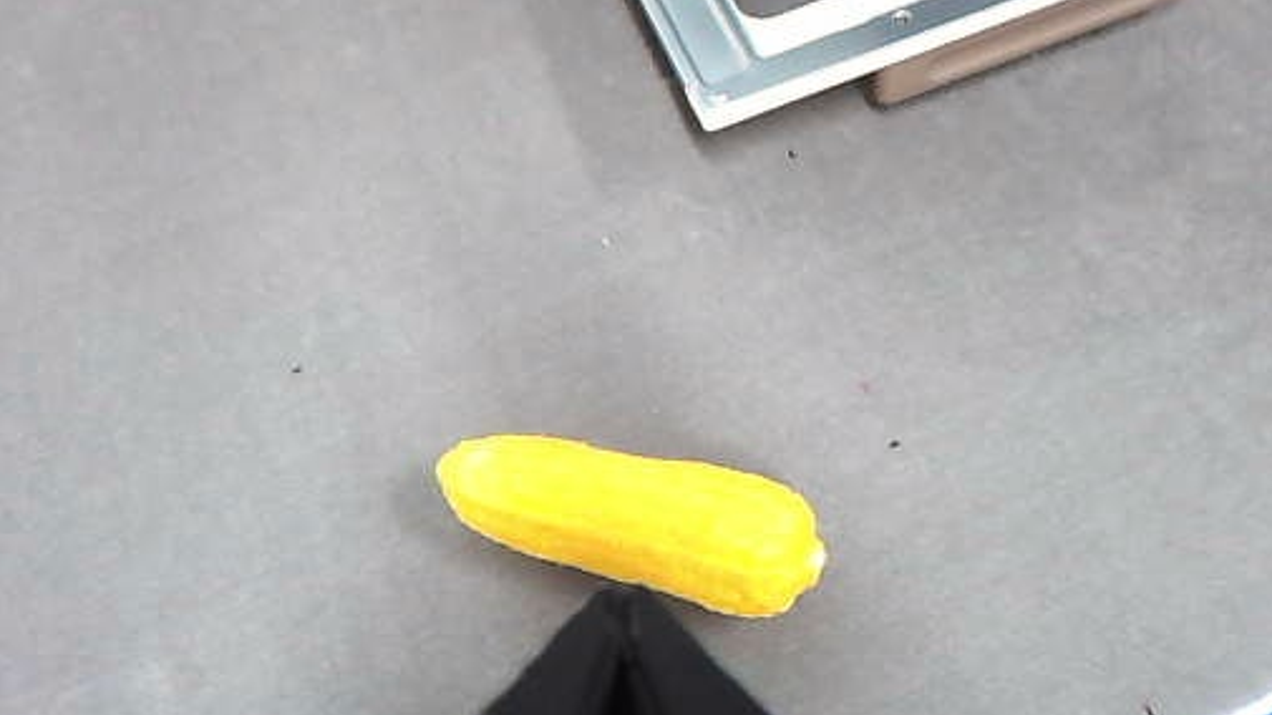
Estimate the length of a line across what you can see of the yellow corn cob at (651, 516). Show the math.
Actual size ~ 13.0 cm
Edge pixels: (448, 456), (822, 568)
Size in pixels = sqrt((822 - 448)**2 + (568 - 456)**2) = 390 px
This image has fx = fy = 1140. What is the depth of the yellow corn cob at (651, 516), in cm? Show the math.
Distance = focal length * actual size / size in pixels = 1140 * 13.0 / 390 = 38.0 cm
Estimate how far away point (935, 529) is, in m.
0.382
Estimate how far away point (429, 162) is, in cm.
49.3
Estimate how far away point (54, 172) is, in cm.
52.2
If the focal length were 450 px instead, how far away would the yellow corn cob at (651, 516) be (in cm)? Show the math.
Distance = focal length * actual size / size in pixels = 450 * 13.0 / 390 = 15.0 cm
